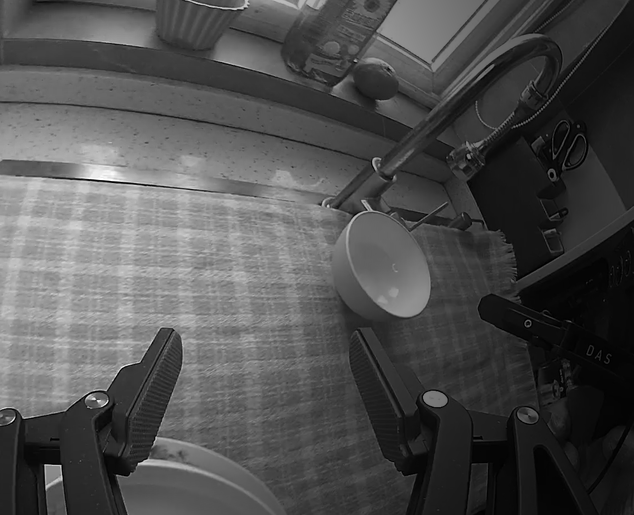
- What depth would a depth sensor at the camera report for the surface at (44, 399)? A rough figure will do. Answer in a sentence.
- I'd estimate 15 centimeters.
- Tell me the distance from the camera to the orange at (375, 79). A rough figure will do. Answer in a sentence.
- It's about 44 centimeters away.
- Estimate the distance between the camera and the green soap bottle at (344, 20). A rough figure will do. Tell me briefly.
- Close to 32 centimeters.
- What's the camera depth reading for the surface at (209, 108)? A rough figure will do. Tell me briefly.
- Depth: 37 centimeters.
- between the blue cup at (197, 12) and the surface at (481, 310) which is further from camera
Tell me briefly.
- Probably the blue cup at (197, 12).
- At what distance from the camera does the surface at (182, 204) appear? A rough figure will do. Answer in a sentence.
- I'd estimate 28 centimeters.
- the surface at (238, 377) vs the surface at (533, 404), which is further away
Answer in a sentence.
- The surface at (533, 404) is the farther one.
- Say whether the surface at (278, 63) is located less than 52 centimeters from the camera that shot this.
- Yep
